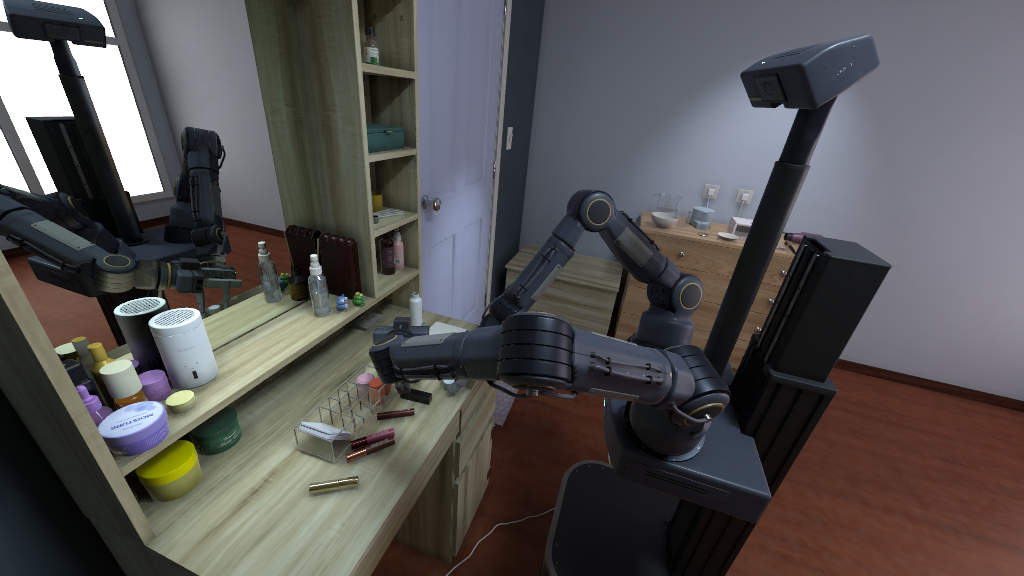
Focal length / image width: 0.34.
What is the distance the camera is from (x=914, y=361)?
2.369 metres

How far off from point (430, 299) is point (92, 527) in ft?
3.779

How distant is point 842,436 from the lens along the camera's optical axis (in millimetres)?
1963

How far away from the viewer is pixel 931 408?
2.235m

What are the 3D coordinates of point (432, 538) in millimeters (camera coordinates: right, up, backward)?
(-258, -814, -1234)

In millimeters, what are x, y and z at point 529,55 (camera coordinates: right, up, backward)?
(101, 1345, -2196)

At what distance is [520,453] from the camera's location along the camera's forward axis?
168.8 cm

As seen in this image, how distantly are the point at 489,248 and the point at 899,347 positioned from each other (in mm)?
2622

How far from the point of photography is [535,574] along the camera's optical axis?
4.139ft

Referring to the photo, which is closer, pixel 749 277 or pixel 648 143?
pixel 749 277

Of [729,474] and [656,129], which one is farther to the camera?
[656,129]

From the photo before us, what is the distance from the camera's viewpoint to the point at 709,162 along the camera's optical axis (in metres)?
2.298

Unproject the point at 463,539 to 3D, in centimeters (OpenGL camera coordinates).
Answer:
(-17.1, -88.8, -134.0)

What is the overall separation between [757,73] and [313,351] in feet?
3.744

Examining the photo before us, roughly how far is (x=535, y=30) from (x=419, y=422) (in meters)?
2.274

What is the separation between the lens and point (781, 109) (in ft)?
6.853

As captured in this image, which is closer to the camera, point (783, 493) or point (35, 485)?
point (35, 485)

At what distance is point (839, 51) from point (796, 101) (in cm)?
7.1

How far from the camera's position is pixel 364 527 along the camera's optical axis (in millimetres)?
626

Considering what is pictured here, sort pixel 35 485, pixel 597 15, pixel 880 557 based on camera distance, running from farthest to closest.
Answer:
1. pixel 597 15
2. pixel 880 557
3. pixel 35 485

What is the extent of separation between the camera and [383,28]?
0.925 m

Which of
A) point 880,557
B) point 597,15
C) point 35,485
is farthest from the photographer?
point 597,15

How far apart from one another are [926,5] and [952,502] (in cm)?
225.8
